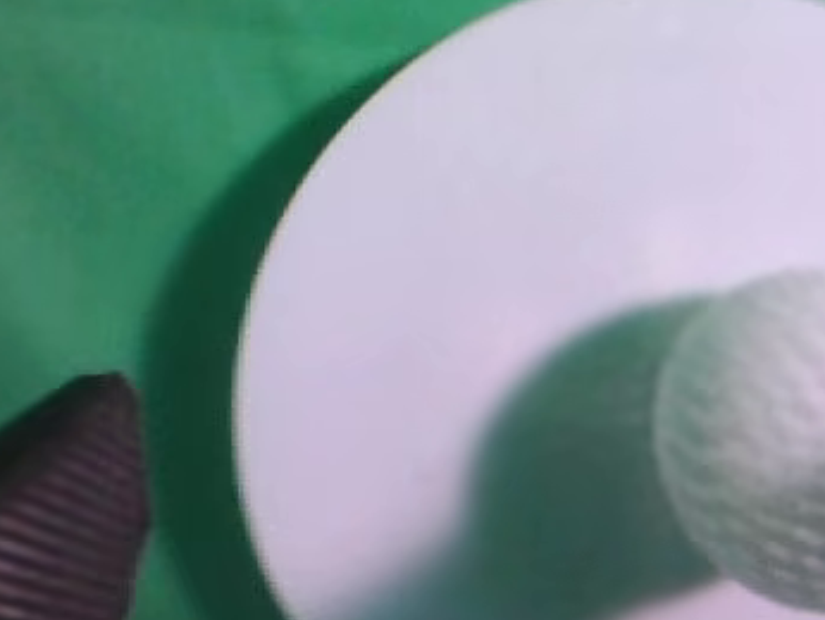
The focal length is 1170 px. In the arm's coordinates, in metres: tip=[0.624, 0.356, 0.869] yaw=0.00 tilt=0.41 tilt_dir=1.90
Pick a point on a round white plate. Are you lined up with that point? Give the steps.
Round white plate: pixel (511, 270)
Going straight down, the gripper lands at: (620, 382)
Error right in the image ≈ -0.016 m
Error up in the image ≈ 0.016 m
Image right, in the arm's axes = (cos(yaw), sin(yaw)) = (cos(0.00), sin(0.00)) = (1.000, 0.000)
Image up, in the arm's axes = (-sin(yaw), cos(yaw)) = (0.000, 1.000)
Move = error right * image right + error up * image up = -0.016 * (1.000, 0.000) + 0.016 * (0.000, 1.000) = (-0.016, 0.016) m
New position = tip + move = (0.624, 0.356) + (-0.016, 0.016) = (0.608, 0.372) m
Distance to move = sqrt((-0.016)^2 + 0.016^2) = 0.023 m
Lined up (within 0.02 m)? 0.023 >= 0.02, so no
